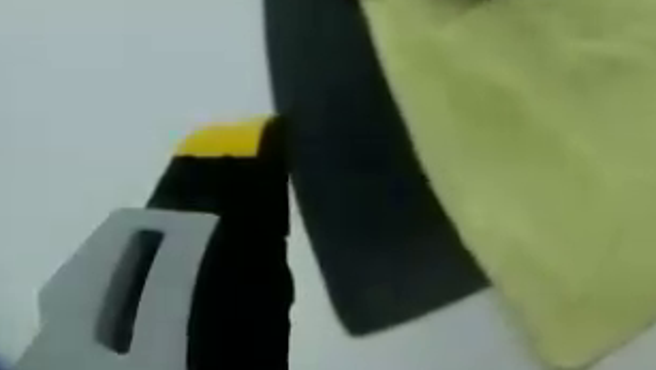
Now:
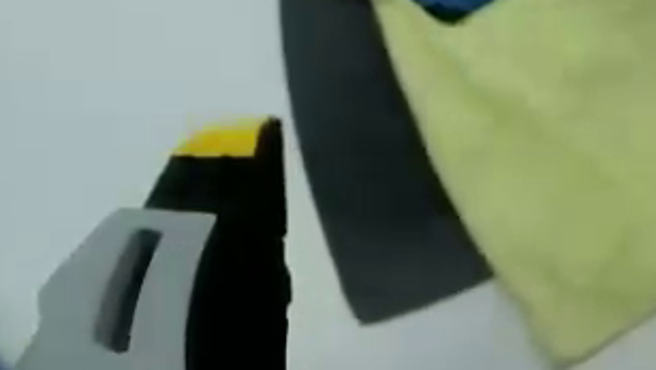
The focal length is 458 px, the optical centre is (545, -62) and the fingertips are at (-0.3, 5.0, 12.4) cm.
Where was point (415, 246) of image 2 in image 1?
[406, 253]
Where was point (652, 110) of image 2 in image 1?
[647, 111]
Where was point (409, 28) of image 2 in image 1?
[397, 27]
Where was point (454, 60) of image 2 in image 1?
[444, 60]
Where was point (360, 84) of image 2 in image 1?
[346, 84]
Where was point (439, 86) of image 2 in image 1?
[428, 86]
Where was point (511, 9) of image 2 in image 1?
[502, 7]
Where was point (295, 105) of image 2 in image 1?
[280, 106]
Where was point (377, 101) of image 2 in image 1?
[364, 102]
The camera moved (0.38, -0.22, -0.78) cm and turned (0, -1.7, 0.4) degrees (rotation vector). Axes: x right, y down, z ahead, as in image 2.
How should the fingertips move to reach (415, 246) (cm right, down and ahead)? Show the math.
In image 1: (406, 253)
Lens distortion: too large to triangulate
Depth: about 17.6 cm
Right of the camera: about -6.2 cm
Down from the camera: about 14.6 cm
From the fingertips = (right, down, depth) - fingertips = (-6.2, 14.6, 17.6) - (-0.3, 5.0, 12.4) = (-5.9, 9.6, 5.2) cm
If I closed now, would that point be between the fingertips? no
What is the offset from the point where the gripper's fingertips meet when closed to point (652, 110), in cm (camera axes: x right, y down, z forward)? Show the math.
In image 1: (647, 111)
Lens distortion: too large to triangulate
Depth: about 25.4 cm
Right of the camera: about 6.4 cm
Down from the camera: about 10.2 cm
From the fingertips = (right, down, depth) - fingertips = (6.4, 10.2, 25.4) - (-0.3, 5.0, 12.4) = (6.7, 5.2, 13.0) cm
If I closed now, would that point be between the fingertips? no
